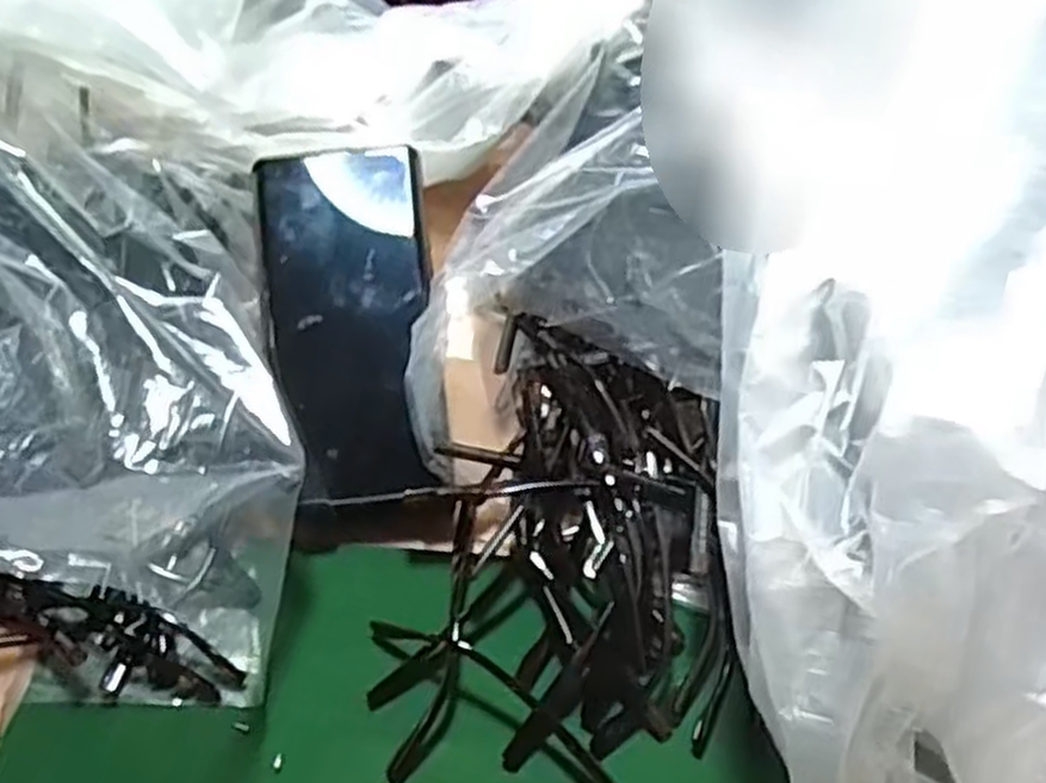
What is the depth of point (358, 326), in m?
0.41
